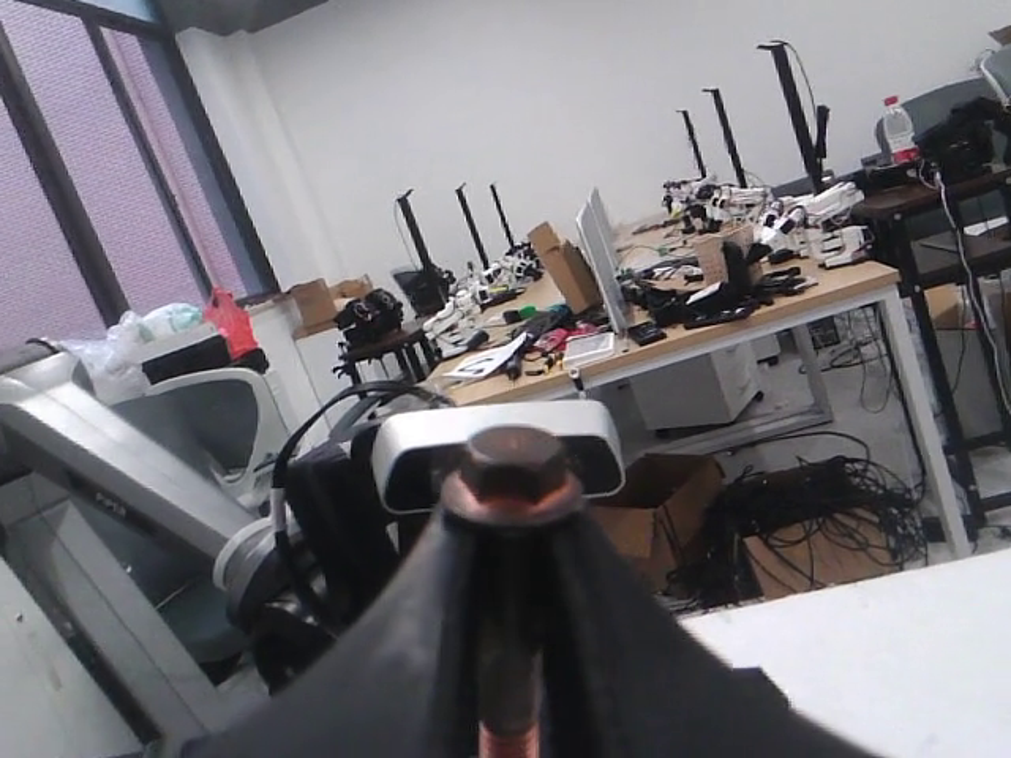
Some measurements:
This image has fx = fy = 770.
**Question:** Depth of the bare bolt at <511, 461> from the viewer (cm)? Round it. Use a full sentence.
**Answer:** The photo places the bare bolt at <511, 461> at a depth of 10 centimetres.

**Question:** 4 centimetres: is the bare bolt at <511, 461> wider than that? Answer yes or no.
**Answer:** no

